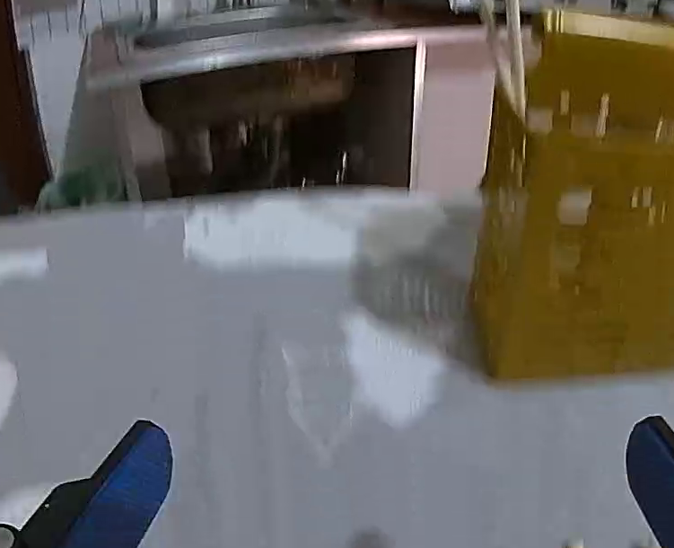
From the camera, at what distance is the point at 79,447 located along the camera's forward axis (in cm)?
22.7

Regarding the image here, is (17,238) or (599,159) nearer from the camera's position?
(599,159)

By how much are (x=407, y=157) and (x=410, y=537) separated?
1022 millimetres

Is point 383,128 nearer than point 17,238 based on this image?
No

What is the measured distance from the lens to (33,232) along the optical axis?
38.2cm

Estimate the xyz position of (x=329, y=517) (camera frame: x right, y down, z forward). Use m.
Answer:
(-0.004, 0.094, 0.201)

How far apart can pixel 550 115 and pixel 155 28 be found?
1.11 meters

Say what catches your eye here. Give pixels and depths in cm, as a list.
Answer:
- grey cloud-patterned tablecloth (179,346): 28.1 cm
- yellow perforated utensil holder (638,247): 20.9 cm

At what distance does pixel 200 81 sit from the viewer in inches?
37.37

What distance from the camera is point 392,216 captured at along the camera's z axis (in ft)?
1.24

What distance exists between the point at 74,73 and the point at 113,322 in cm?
123.6

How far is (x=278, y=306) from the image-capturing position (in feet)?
1.00

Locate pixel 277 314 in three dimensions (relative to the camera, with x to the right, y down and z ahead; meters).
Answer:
(-0.032, 0.022, 0.300)

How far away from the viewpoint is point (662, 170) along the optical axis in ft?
0.62

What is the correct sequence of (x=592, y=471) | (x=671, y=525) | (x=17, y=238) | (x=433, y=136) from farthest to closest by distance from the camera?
(x=433, y=136) > (x=17, y=238) > (x=592, y=471) > (x=671, y=525)

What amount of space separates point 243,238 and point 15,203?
132.8cm

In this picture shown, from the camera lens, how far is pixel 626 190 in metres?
0.19

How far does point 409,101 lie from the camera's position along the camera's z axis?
1083 mm
